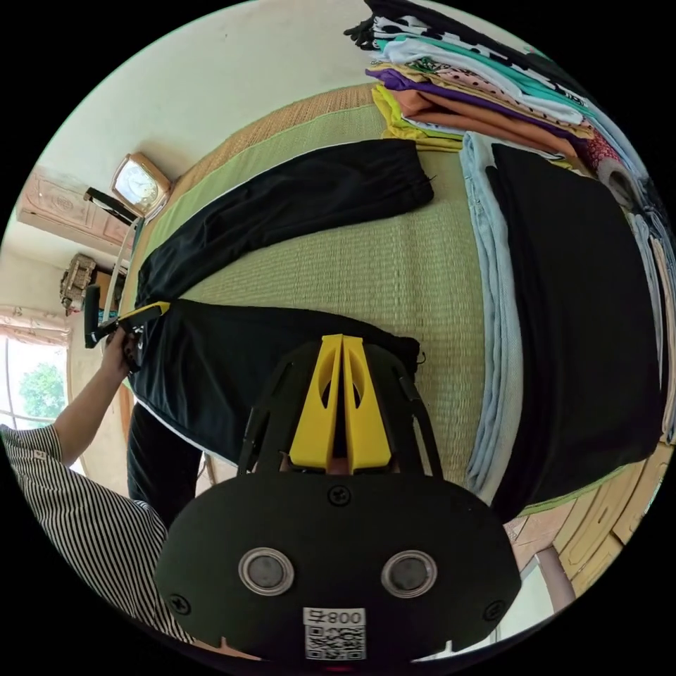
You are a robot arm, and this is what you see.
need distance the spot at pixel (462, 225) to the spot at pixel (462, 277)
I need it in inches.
About 2.5 in.
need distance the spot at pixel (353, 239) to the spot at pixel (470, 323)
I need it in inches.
About 5.9 in.
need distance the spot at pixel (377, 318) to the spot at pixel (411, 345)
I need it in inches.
About 1.6 in.
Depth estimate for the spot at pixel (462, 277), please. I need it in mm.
About 162 mm.
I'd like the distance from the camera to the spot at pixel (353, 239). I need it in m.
About 0.204 m.
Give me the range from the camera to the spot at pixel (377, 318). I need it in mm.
About 186 mm.
